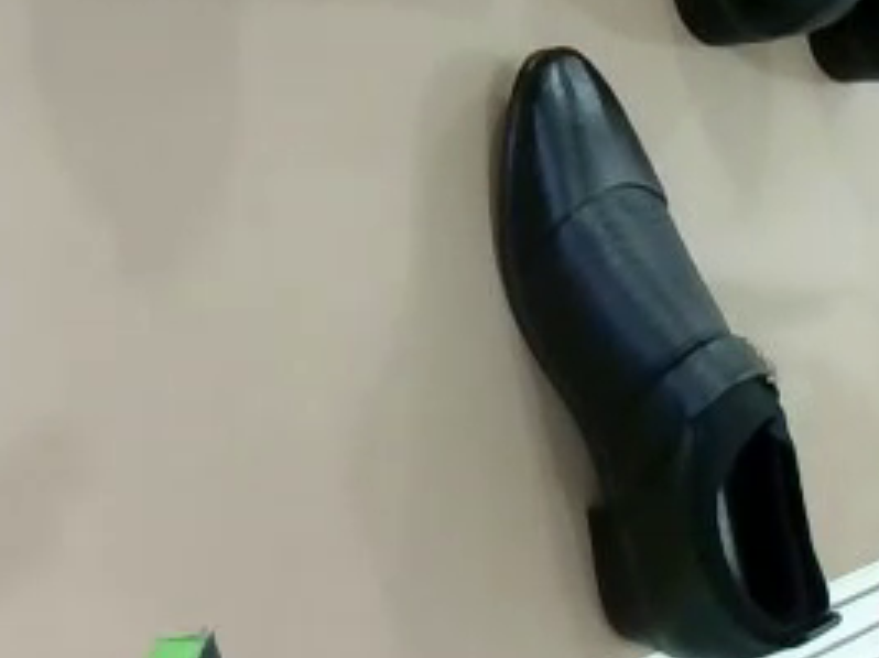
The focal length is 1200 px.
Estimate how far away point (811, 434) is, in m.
0.64
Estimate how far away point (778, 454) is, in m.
0.49
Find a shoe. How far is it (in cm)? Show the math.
Position in the image: (712, 576)
Opposite edges: (552, 385), (729, 330)
Size in pixels = √((729 - 552)² + (385 - 330)²) = 185 px
Real size ≈ 7.8 cm
Distance from the camera = focal length × real size / size in pixels = 1200 × 7.8 / 185 = 50.6 cm
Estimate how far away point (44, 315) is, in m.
0.38
